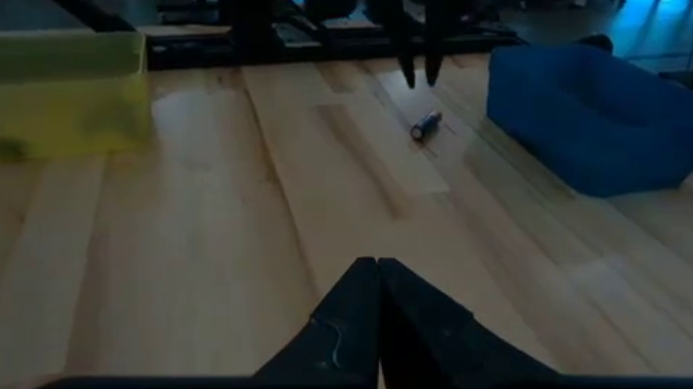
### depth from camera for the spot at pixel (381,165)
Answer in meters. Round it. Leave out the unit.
0.41

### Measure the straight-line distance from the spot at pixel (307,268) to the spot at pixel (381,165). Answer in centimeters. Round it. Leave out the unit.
14

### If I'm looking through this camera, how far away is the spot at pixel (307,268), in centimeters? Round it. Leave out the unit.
30

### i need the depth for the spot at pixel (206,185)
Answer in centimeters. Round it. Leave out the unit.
37

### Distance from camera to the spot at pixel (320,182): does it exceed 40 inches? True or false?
false

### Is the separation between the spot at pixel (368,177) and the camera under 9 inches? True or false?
false

